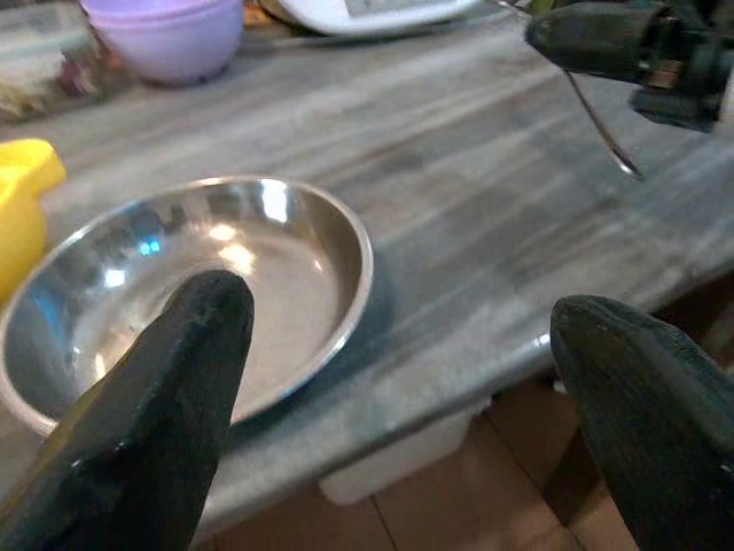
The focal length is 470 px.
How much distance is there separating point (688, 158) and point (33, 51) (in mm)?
471

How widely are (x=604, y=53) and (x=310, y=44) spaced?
0.331 metres

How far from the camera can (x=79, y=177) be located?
31.4 centimetres

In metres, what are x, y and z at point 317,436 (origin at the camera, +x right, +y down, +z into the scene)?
(-0.020, 0.058, 0.168)

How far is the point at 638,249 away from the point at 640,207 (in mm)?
37

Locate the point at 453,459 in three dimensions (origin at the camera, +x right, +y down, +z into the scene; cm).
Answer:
(14.3, 32.7, 82.7)

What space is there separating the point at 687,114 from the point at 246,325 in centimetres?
20.0

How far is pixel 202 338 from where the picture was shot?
7.3 centimetres

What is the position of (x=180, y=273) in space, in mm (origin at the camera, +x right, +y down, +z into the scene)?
(-94, -1, 227)

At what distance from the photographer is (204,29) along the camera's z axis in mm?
391

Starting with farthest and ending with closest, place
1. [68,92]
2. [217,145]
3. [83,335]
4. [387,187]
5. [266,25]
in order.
[266,25] > [68,92] > [217,145] > [387,187] > [83,335]

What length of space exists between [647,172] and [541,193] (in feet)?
0.220

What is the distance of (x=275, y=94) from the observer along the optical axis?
38.4cm

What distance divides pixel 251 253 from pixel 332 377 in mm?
85

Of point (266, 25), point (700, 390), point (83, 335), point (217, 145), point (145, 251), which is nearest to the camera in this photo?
point (700, 390)

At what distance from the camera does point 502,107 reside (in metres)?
0.345

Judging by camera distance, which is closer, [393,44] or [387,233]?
[387,233]

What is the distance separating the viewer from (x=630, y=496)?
73 mm

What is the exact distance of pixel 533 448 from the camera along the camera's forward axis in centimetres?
83.6

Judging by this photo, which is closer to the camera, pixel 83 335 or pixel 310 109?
pixel 83 335

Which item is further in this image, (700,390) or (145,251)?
(145,251)

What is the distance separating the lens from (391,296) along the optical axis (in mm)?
213

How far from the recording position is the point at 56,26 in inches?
14.20
